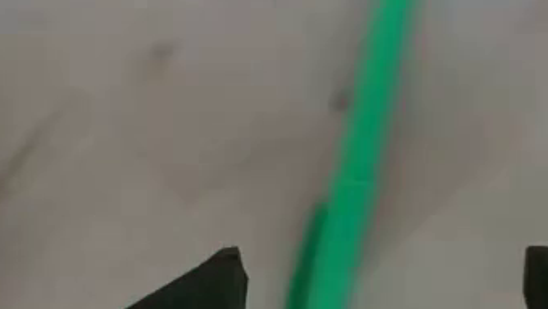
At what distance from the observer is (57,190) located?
0.170 m

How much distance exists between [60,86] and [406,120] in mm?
103

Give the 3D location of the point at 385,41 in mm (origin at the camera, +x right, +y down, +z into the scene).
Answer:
(31, -31, 144)

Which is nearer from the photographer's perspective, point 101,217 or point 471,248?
point 471,248

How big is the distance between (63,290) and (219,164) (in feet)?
0.221

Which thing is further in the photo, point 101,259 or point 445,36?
point 101,259

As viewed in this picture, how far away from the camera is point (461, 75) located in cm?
14.1

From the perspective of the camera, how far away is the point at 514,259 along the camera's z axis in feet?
0.473

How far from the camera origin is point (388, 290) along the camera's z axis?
153 mm

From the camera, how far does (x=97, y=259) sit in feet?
0.559

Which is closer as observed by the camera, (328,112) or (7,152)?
(328,112)

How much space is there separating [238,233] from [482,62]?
3.40 inches

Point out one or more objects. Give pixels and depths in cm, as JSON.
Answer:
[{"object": "green marker", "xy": [361, 172], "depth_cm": 14.9}]

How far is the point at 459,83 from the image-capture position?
0.463 feet

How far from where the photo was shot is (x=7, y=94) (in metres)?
0.169

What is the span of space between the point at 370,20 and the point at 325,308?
85 mm

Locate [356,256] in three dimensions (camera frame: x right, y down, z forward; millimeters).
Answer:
(25, 30, 153)

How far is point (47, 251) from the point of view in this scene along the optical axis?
0.173 meters
